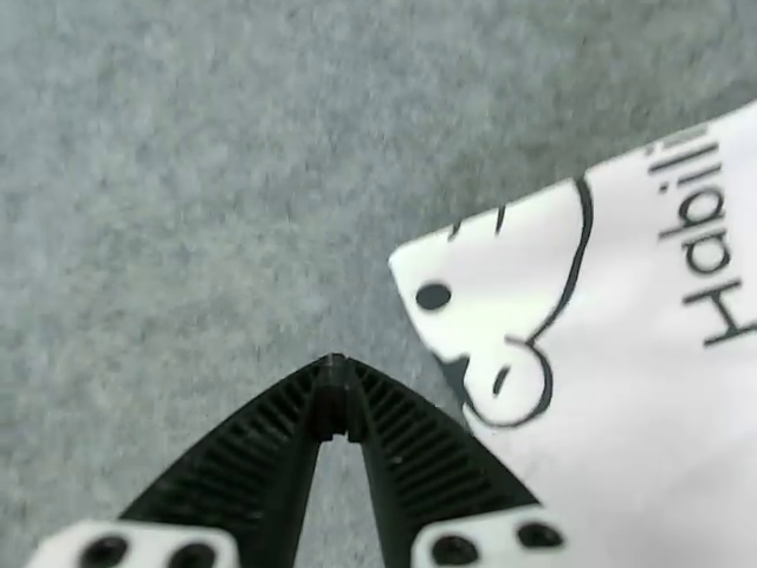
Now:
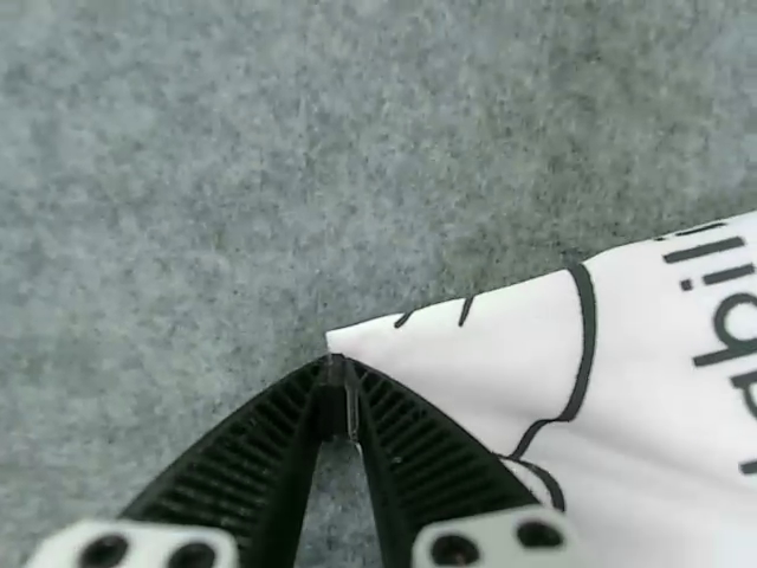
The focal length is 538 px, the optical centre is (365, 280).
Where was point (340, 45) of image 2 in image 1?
[329, 61]
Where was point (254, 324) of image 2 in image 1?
[326, 259]
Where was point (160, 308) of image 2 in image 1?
[265, 264]
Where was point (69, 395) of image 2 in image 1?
[227, 333]
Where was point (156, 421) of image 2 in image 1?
[283, 336]
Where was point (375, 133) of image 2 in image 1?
[368, 110]
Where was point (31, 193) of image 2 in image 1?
[171, 215]
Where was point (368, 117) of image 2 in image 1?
[361, 102]
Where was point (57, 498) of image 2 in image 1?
[237, 399]
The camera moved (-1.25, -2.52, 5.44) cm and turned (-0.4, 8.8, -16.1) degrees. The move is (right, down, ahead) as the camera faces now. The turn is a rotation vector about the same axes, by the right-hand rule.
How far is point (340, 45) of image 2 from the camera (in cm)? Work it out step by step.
Same point in image 1: (329, 61)
Lens distortion: small
With the camera's turn undone = (329, 61) rotated by (0.4, -8.8, 16.1) degrees = (310, 41)
Shift in x = 310 - 340 = -30 px
Pixels from centre = 310 - 365 = -55 px
Depth = (focal length × move right - pixels from centre × move ahead) / shift = (538 × (-1.25) - (-55) × 5.44) / (-30) = (-672.5 - (-299.2)) / (-30) = -373.3 / (-30) = 12.4 cm
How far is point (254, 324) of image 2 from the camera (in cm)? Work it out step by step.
Same point in image 1: (326, 259)
Lens distortion: small
With the camera's turn undone = (326, 259) rotated by (0.4, -8.8, 16.1) degrees = (251, 233)
Shift in y = 233 - 324 = -91 px
Pixels from centre = 233 - 280 = -47 px
Depth = (focal length × move down - pixels from centre × move ahead) / shift = (538 × (-2.52) - (-47) × 5.44) / (-91) = (-1355.76 - (-255.68)) / (-91) = -1100.08 / (-91) = 12.1 cm
